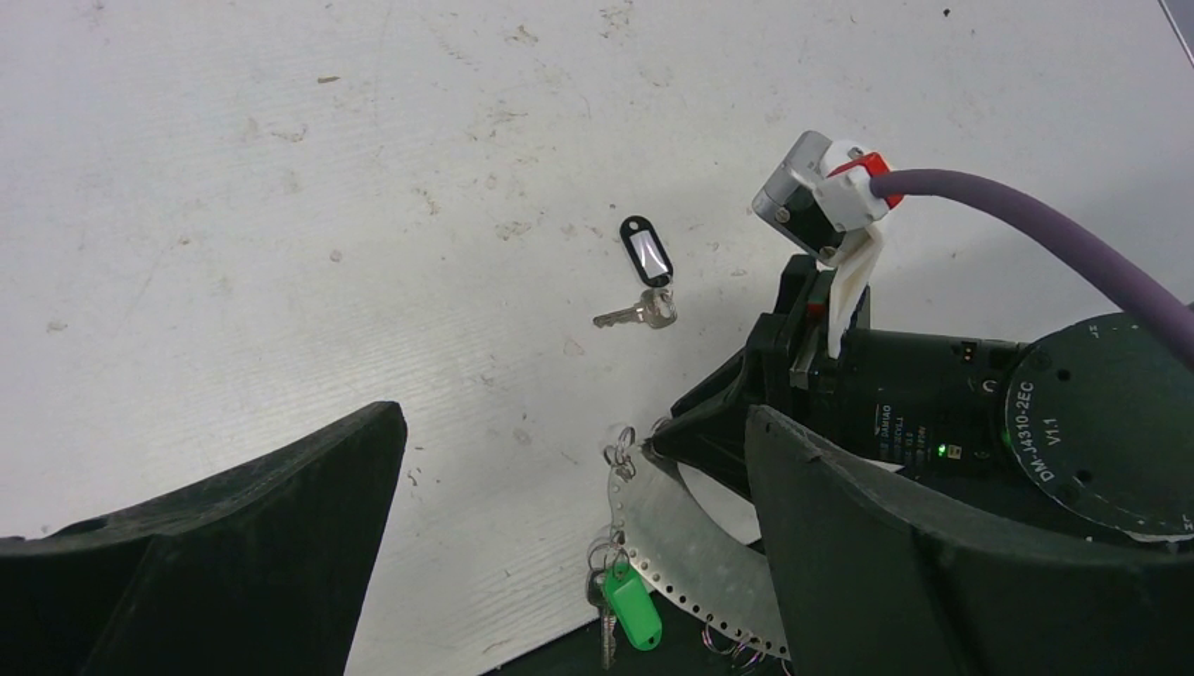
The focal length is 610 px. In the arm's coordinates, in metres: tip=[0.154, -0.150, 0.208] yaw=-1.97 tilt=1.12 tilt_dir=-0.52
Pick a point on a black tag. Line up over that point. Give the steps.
Black tag: pixel (644, 247)
Going straight down, the gripper lands at: (500, 452)
Error right in the picture ≈ 0.083 m
Error up in the picture ≈ 0.127 m
Picture right, in the arm's axes = (cos(yaw), sin(yaw)) = (cos(-1.97), sin(-1.97)) = (-0.389, -0.921)
Picture up, in the arm's axes = (-sin(yaw), cos(yaw)) = (0.921, -0.389)
Move = error right × picture right + error up × picture up = 0.083 × (-0.389, -0.921) + 0.127 × (0.921, -0.389) = (0.085, -0.126) m
Target = tip + move = (0.154, -0.150) + (0.085, -0.126) = (0.239, -0.276) m
Length of the move = √(0.085² + (-0.126)²) = 0.152 m
Lined up to begin with (within 0.02 m)? 0.152 ≥ 0.02, so no
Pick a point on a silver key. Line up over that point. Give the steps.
Silver key: pixel (652, 313)
Going straight down, the gripper lands at: (500, 452)
Error right in the picture ≈ 0.090 m
Error up in the picture ≈ 0.086 m
Picture right, in the arm's axes = (cos(yaw), sin(yaw)) = (cos(-1.97), sin(-1.97)) = (-0.389, -0.921)
Picture up, in the arm's axes = (-sin(yaw), cos(yaw)) = (0.921, -0.389)
Move = error right × picture right + error up × picture up = 0.090 × (-0.389, -0.921) + 0.086 × (0.921, -0.389) = (0.044, -0.116) m
Target = tip + move = (0.154, -0.150) + (0.044, -0.116) = (0.198, -0.266) m
Length of the move = √(0.044² + (-0.116)²) = 0.124 m
Lined up to begin with (within 0.02 m)? 0.124 ≥ 0.02, so no
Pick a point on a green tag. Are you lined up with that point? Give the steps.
Green tag: pixel (628, 597)
Going straight down, the gripper lands at: (500, 452)
Error right in the picture ≈ 0.072 m
Error up in the picture ≈ -0.078 m
Picture right, in the arm's axes = (cos(yaw), sin(yaw)) = (cos(-1.97), sin(-1.97)) = (-0.389, -0.921)
Picture up, in the arm's axes = (-sin(yaw), cos(yaw)) = (0.921, -0.389)
Move = error right × picture right + error up × picture up = 0.072 × (-0.389, -0.921) + (-0.078) × (0.921, -0.389) = (-0.100, -0.036) m
Target = tip + move = (0.154, -0.150) + (-0.100, -0.036) = (0.054, -0.186) m
Length of the move = √((-0.100)² + (-0.036)²) = 0.106 m
Lined up (within 0.02 m)? 0.106 ≥ 0.02, so no
